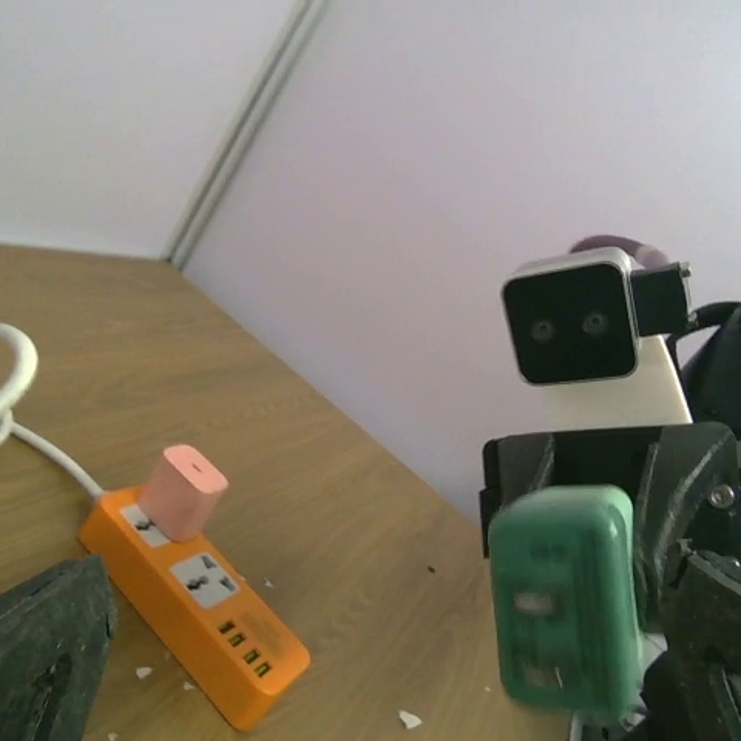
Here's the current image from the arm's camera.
Were the wrist camera rolled upside down about its lens axis, would the pink plug show up to the left or right of the teal power strip near column 559, row 541?
[a] right
[b] left
a
If something struck the orange power strip near column 243, row 656 on its right as seen in the photo, would the orange power strip near column 243, row 656 move toward the middle or the edge of the frame?
[a] the edge
[b] the middle
a
Should an alarm that triggers when the orange power strip near column 243, row 656 is right of the gripper in the camera view stay silent?
[a] yes
[b] no
a
Seen from the camera, which direction should I sweep my arm to get from the pink plug over to the teal power strip near column 559, row 541: left or right?
[a] left
[b] right
b
If the image is covered over from the bottom upward, is the orange power strip near column 243, row 656 hidden before the pink plug?
[a] yes
[b] no
a
Does the pink plug fail to be nearer the lens than the teal power strip near column 559, row 541?
[a] no
[b] yes
b
